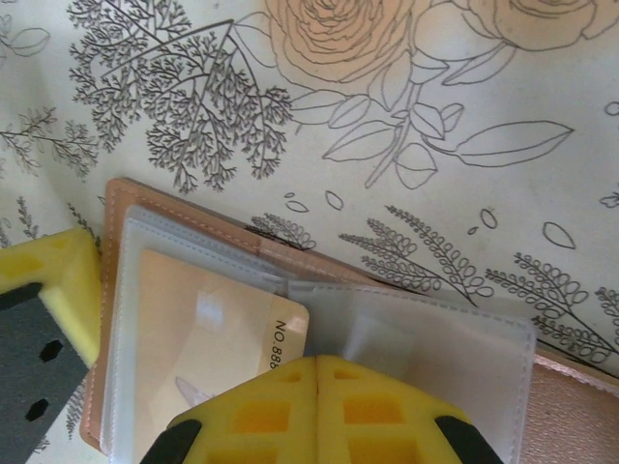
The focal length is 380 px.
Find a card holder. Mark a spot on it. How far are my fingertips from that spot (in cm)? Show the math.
Where the fingertips would meet: at (317, 375), depth ≈ 9.3 cm
Card holder: at (467, 357), depth ≈ 8.3 cm
Ahead = object depth - fingertip depth = 8.3 - 9.3 = -1.0 cm
Right of the fingertips ≈ 3.3 cm
Down from the fingertips ≈ -0.8 cm
Total distance = √(ahead² + right² + down²) = √((-1.0)² + 3.3² + (-0.8)²) = 3.5 cm
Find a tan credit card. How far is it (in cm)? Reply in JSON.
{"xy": [214, 331], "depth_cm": 10.7}
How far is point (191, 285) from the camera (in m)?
0.108
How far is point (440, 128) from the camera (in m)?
0.080
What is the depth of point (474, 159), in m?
0.078
